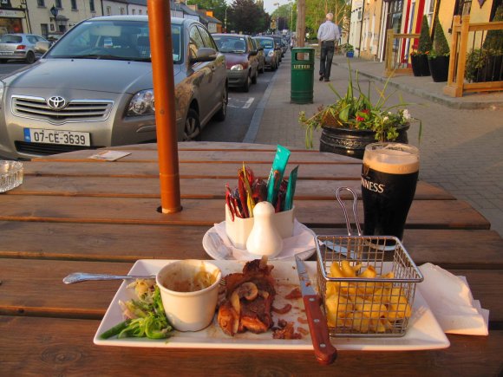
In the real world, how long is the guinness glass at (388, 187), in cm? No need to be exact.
13
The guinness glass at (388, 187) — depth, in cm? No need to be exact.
86
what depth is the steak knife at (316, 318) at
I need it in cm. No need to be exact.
67
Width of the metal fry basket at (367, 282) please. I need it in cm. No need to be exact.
11
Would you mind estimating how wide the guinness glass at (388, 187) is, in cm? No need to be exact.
7
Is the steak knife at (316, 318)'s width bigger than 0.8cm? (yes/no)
yes
